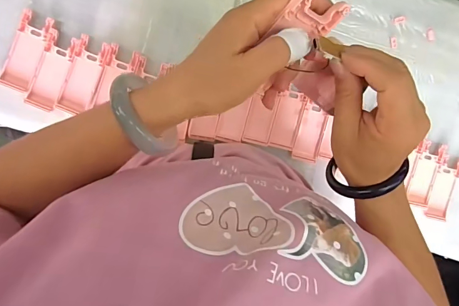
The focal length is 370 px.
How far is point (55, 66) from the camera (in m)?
0.477
